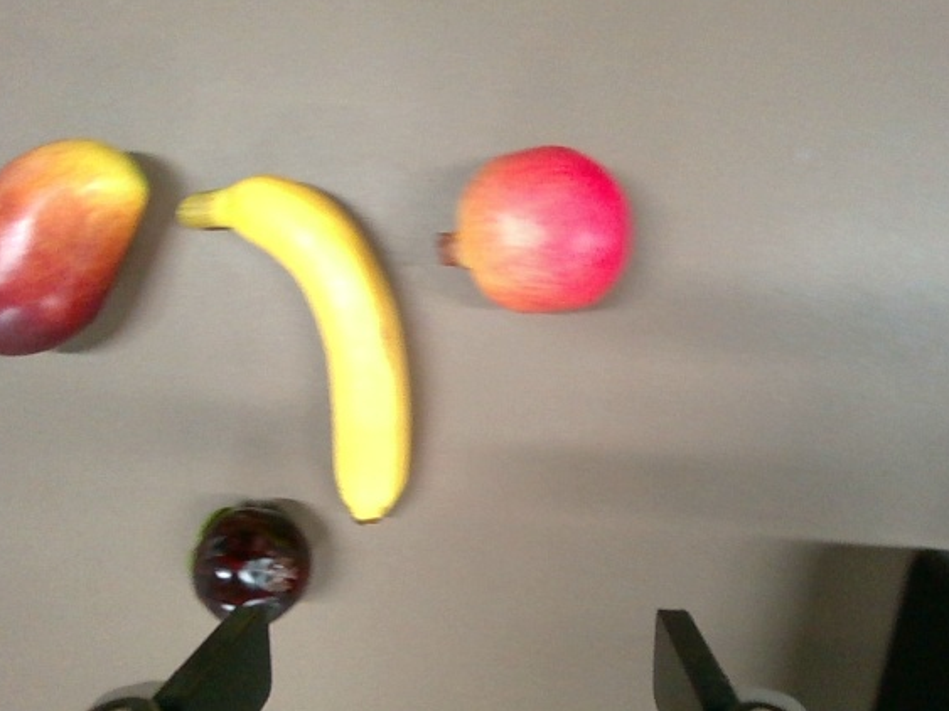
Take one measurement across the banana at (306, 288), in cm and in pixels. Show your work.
Actual size ≈ 16.2 cm
Opposite edges: (243, 180), (409, 463)
Size in pixels = √((409 - 243)² + (463 - 180)²) = 328 px
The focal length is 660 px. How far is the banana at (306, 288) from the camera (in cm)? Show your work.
Depth = focal length · actual size / size in pixels = 660 · 16.2 / 328 = 32.6 cm
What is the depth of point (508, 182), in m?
0.27
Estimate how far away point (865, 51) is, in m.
0.31
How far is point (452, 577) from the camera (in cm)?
37.4
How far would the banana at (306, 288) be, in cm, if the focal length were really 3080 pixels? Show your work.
Depth = focal length · actual size / size in pixels = 3080 · 16.2 / 328 = 152.1 cm
